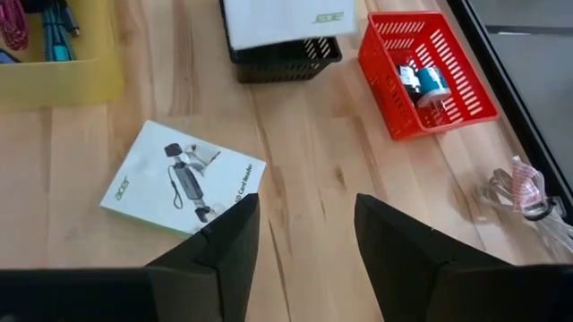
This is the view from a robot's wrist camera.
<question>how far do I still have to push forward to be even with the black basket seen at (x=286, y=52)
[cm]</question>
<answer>It's 26.9 cm.</answer>
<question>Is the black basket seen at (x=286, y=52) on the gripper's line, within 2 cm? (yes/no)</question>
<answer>no</answer>
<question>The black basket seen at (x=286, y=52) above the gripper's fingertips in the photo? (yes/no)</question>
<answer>Yes.</answer>
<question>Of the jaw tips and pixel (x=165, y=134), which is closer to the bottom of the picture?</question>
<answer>The jaw tips are nearer the bottom of the picture than pixel (x=165, y=134).</answer>
